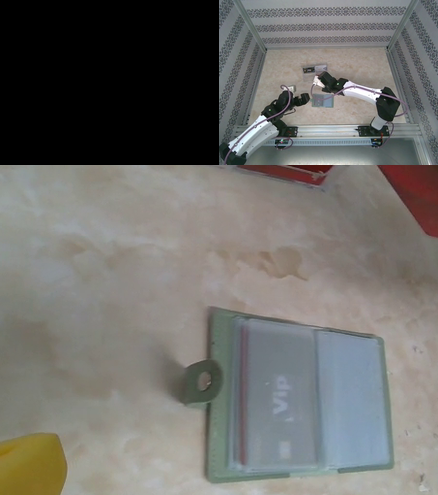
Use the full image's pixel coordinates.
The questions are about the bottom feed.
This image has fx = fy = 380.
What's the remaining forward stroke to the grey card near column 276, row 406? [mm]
Roughly 127 mm
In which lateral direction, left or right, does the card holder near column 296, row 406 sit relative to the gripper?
Right
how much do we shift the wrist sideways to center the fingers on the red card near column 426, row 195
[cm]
9.2 cm right
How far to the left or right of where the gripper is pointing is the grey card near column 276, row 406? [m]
0.015 m right
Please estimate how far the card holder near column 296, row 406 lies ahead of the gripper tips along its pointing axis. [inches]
Roughly 5.3 in
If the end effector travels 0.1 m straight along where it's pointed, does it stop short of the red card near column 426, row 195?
Yes
